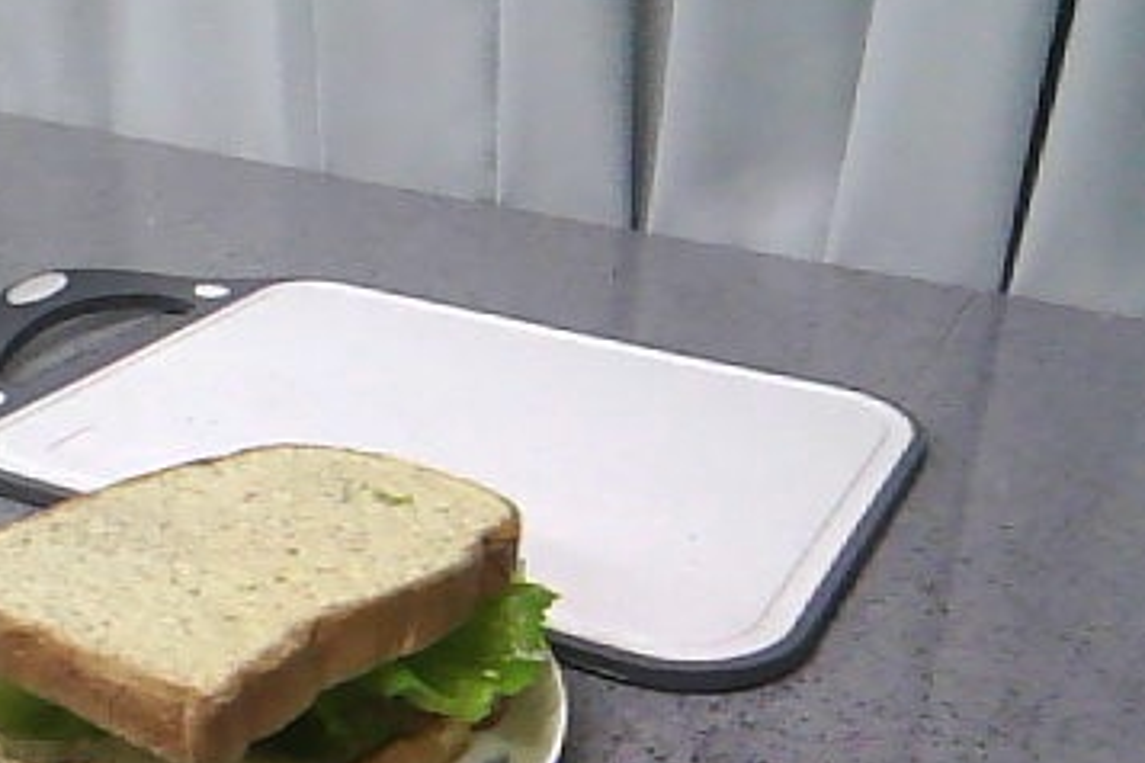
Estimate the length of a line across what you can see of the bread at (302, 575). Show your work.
Real size: about 13.8 cm
Endpoints: (10, 680), (508, 502)
Size in the image = sqrt((508 - 10)^2 + (680 - 502)^2) = 529 px
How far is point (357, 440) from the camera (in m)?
0.590
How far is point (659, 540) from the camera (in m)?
0.527
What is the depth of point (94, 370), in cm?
64.0
